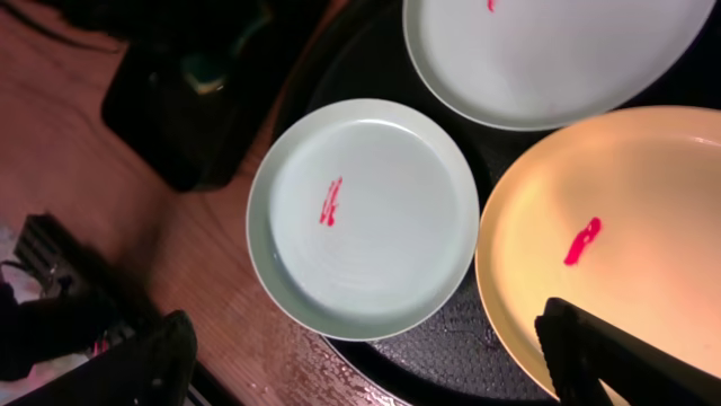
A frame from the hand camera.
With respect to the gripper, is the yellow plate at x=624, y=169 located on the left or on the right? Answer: Right.
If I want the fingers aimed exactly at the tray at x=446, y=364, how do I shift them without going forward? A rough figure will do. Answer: Right by 3 inches; down by 6 inches.
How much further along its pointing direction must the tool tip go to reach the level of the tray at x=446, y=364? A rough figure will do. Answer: 5 inches.
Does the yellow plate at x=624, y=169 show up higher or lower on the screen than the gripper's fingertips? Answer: Higher.
